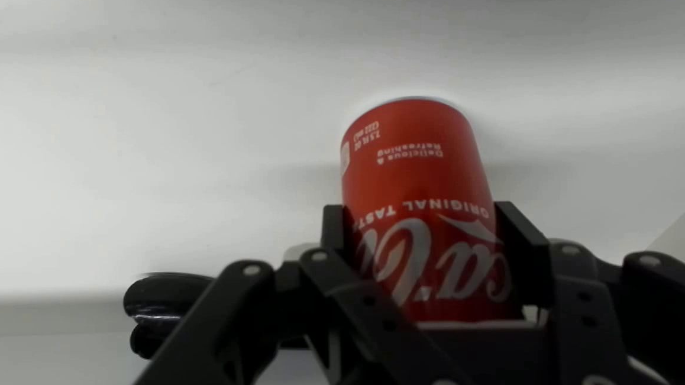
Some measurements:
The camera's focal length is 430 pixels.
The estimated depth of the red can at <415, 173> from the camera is 15 centimeters.
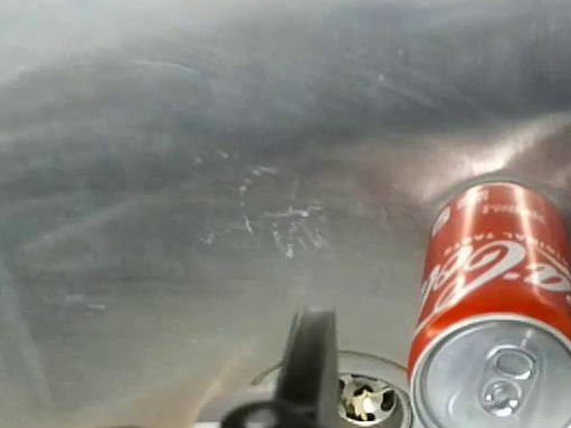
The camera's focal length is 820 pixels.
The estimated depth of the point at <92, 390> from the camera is 38 centimeters.
